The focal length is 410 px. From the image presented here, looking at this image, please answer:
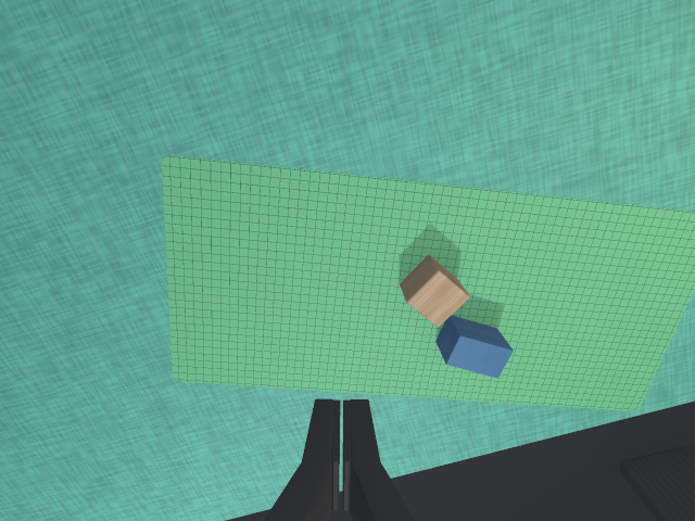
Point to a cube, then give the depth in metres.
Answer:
(433, 291), 0.423 metres

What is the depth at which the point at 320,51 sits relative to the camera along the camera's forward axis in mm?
381

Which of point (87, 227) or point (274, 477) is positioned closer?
point (87, 227)

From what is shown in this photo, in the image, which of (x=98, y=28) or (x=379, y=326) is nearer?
(x=98, y=28)

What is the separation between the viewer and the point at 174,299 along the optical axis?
1.533ft

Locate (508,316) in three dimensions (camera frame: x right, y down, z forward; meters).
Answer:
(0.195, 0.068, 0.493)

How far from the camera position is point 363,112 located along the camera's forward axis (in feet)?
1.319

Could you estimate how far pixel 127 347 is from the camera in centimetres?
48.9

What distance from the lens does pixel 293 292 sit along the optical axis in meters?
0.470

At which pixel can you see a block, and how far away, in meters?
(474, 346), 0.450 meters

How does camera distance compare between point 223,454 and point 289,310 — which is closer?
point 289,310

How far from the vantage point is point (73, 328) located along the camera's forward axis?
0.476m

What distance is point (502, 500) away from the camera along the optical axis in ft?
4.960

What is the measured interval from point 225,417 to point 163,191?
29.9 cm

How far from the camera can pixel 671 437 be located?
1.431 m

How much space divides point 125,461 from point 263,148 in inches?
18.31

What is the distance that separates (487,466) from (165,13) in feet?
5.184

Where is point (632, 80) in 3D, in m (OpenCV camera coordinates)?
(0.280, -0.177, 0.401)

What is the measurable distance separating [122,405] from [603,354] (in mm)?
615
